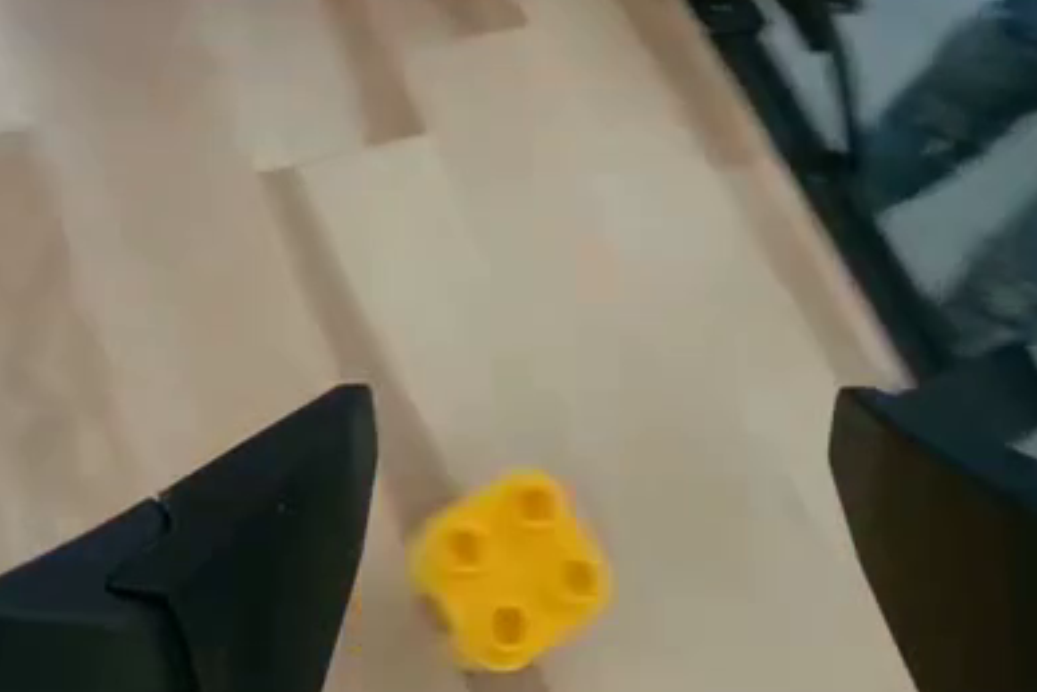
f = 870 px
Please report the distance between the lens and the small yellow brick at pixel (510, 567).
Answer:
about 16.4 centimetres
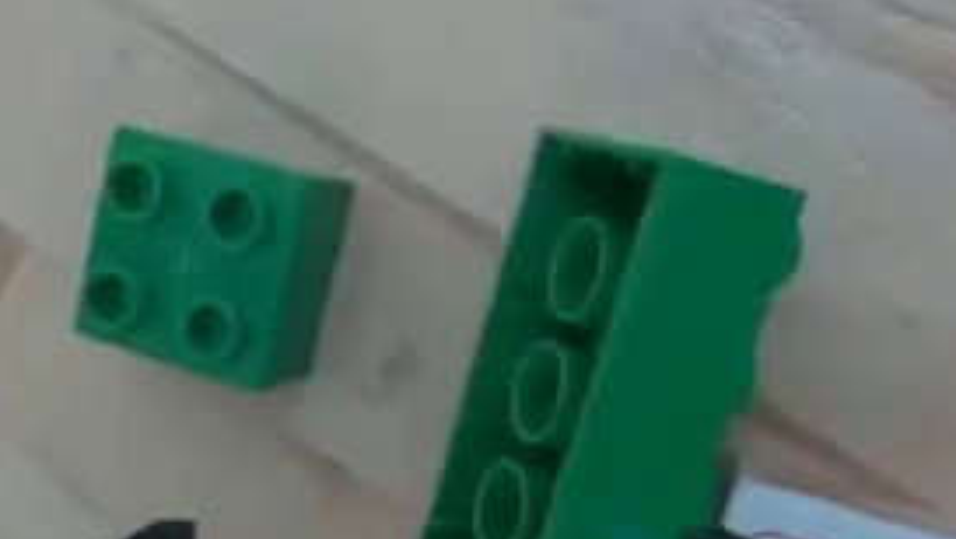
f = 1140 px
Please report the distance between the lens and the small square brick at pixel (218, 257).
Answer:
about 16.1 centimetres
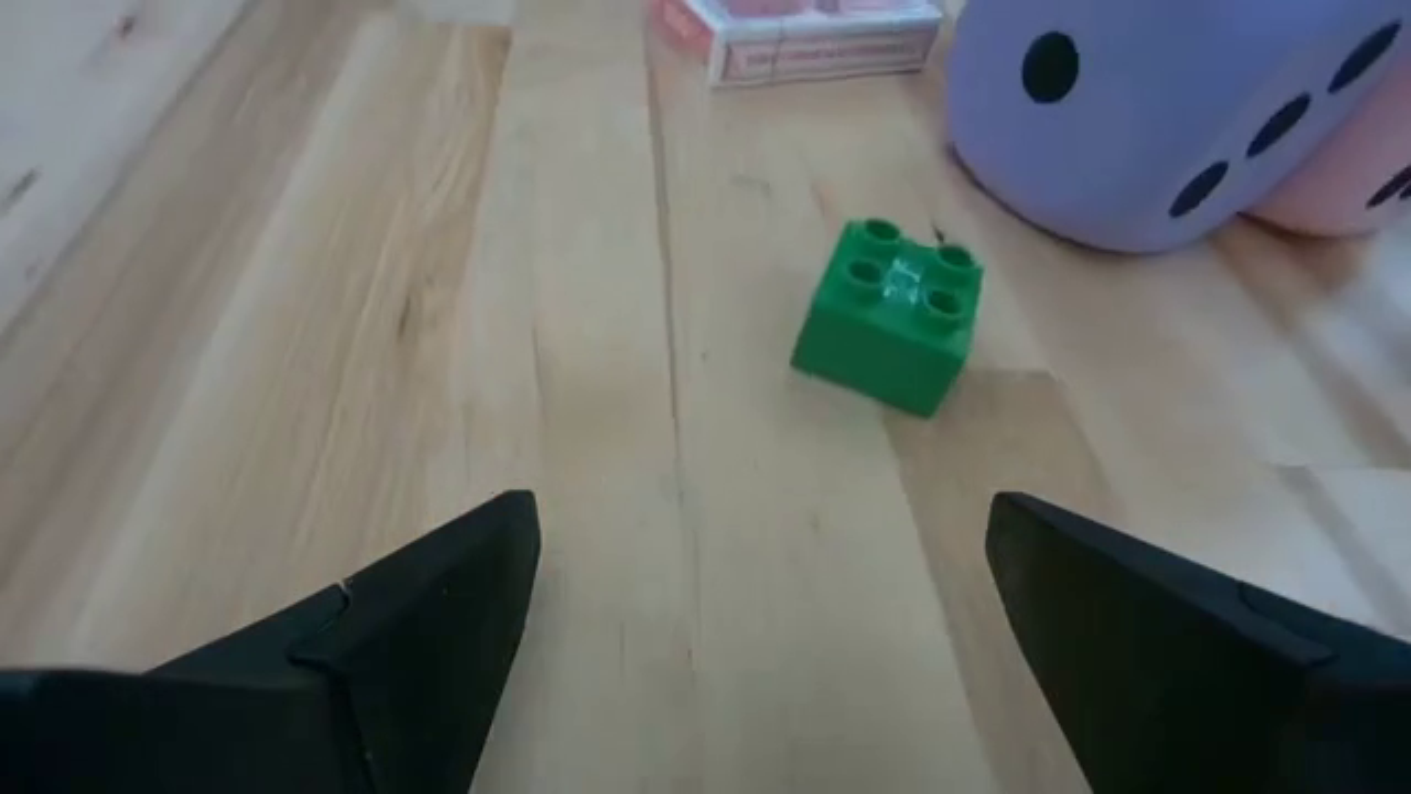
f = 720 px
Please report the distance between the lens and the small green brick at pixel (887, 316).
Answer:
about 14.3 centimetres
